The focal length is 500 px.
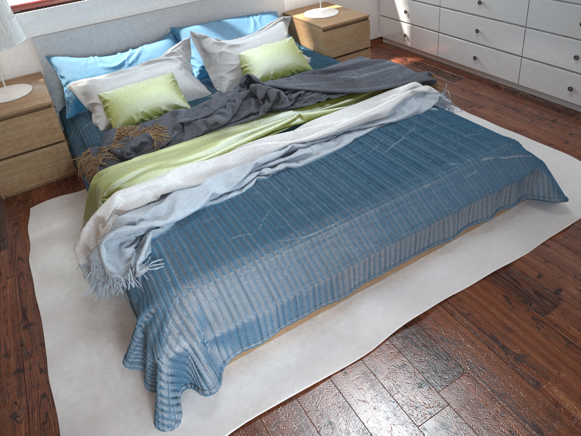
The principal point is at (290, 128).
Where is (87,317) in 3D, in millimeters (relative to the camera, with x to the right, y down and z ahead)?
(-829, 774, 2024)

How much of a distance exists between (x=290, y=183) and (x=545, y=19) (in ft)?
6.88

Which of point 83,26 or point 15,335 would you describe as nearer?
point 15,335

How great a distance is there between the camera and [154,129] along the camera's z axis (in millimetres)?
2663

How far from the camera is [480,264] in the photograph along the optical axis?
2.10 metres

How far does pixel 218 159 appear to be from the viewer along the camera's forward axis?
2.37m

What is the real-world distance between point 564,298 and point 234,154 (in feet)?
4.95

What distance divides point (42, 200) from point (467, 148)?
2362 millimetres

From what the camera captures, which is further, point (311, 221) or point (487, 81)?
point (487, 81)

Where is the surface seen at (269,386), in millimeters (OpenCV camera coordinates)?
(-71, 888, 1700)

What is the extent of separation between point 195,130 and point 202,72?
955 mm

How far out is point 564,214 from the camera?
92.1 inches

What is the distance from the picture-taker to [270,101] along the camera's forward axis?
2.71 m

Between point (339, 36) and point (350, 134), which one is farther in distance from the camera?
point (339, 36)

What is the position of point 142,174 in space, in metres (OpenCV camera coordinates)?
(-0.68, 0.21, 2.27)

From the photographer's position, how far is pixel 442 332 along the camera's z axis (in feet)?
6.04

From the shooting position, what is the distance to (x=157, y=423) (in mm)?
1597

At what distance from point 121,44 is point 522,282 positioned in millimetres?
2879

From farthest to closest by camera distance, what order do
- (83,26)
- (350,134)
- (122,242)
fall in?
(83,26)
(350,134)
(122,242)

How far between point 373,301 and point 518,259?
68cm

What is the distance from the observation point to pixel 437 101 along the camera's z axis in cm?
279

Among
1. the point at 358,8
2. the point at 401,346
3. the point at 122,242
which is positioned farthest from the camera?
the point at 358,8

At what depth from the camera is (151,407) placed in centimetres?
166
